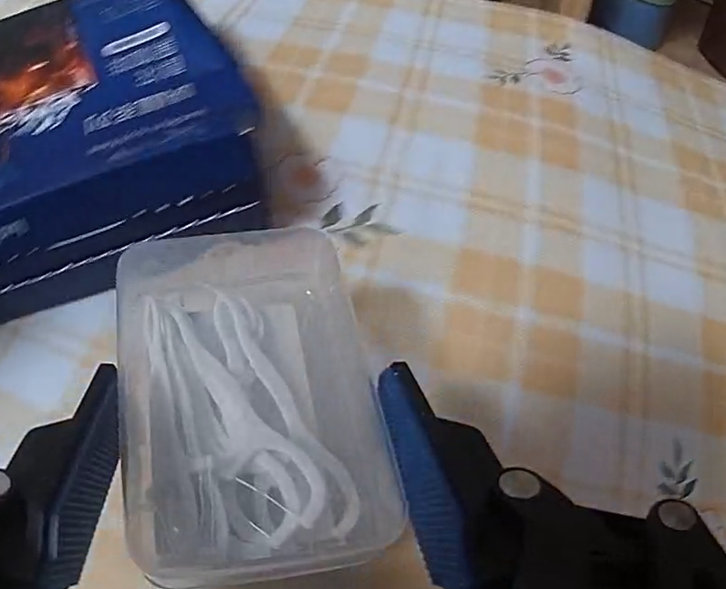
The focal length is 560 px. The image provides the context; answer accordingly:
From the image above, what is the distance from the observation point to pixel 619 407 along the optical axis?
0.17m

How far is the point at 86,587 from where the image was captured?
12.6cm

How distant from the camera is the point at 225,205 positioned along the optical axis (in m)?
0.17

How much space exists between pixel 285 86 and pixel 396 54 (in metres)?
0.06

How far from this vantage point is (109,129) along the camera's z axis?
197 mm

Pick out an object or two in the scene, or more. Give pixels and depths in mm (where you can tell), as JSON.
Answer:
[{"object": "counter", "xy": [574, 221], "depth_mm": 214}, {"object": "blue coffee box", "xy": [90, 148]}]

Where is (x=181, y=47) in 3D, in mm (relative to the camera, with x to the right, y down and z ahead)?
(-76, -107, 219)

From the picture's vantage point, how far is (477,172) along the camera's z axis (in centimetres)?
22.3

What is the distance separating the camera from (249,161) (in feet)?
0.54

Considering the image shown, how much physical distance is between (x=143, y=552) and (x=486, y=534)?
0.215 ft

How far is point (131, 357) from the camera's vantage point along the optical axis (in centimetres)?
11.5

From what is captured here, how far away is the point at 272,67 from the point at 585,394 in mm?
198

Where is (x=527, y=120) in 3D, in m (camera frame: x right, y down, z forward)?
(0.079, -0.078, 0.245)

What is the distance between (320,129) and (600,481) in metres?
0.17

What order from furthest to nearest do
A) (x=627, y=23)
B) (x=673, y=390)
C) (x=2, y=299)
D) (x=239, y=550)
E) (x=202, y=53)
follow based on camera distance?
(x=627, y=23) > (x=202, y=53) > (x=673, y=390) > (x=2, y=299) > (x=239, y=550)

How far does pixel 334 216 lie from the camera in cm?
20.4

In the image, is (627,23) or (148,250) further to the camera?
(627,23)

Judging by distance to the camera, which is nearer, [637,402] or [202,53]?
[637,402]
